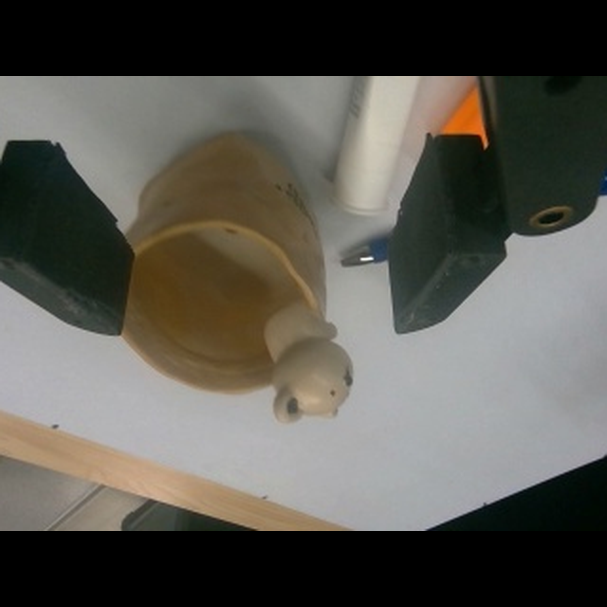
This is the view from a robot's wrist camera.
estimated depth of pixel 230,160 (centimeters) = 14.5
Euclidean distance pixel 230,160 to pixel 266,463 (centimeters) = 28.0
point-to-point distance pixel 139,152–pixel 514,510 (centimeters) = 62.9
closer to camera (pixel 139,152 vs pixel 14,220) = pixel 14,220
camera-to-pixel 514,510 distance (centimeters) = 56.2
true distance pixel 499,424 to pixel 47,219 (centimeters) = 35.2
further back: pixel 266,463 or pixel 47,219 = pixel 266,463
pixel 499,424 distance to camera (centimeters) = 33.7
